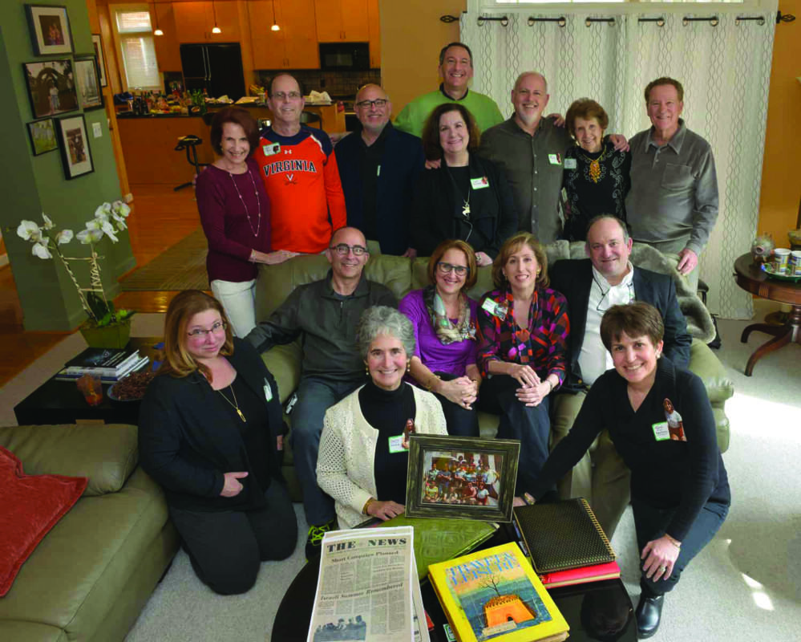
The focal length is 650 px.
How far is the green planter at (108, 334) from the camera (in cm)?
310.7
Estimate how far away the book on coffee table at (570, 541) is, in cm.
185.6
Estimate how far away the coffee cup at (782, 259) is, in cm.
357.8
